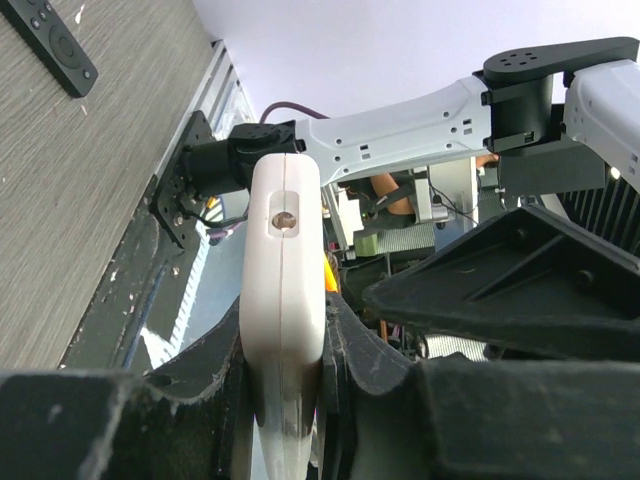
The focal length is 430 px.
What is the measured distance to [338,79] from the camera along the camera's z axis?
0.748 meters

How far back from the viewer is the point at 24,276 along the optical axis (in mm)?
274

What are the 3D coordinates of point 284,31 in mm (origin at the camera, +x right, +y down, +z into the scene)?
(-58, -337, 693)

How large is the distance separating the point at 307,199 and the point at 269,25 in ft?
2.224

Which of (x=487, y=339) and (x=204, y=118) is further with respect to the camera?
(x=204, y=118)

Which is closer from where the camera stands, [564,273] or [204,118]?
[564,273]

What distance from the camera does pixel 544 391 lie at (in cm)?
3.4

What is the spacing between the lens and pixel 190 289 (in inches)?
18.88

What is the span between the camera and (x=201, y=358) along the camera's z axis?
8.5cm

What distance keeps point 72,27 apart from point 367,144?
0.288 metres

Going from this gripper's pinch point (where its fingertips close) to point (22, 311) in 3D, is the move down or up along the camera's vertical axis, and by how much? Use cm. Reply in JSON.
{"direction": "down", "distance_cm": 2.8}

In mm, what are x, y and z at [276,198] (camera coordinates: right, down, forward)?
(-10, -10, 101)

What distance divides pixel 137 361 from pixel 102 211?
0.437 ft

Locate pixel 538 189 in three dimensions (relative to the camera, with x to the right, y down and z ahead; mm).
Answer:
(487, -113, 984)

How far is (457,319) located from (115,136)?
0.359 meters

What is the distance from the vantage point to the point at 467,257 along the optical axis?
0.179 meters

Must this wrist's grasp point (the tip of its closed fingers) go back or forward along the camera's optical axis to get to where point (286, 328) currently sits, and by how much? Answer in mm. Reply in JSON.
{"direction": "back", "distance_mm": 66}

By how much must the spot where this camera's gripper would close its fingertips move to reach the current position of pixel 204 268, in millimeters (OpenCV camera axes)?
(-131, 16, 373)

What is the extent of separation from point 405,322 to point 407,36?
65.5 centimetres

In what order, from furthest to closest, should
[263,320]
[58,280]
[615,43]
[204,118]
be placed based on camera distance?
[204,118] → [615,43] → [58,280] → [263,320]

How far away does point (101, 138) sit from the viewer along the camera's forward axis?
0.372 meters

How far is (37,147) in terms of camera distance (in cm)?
29.9

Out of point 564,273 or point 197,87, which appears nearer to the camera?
point 564,273

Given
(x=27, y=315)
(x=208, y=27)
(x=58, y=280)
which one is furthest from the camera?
(x=208, y=27)

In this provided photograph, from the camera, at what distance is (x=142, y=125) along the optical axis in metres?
0.439

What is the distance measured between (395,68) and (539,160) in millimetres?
435

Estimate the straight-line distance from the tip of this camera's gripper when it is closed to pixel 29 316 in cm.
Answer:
22.1
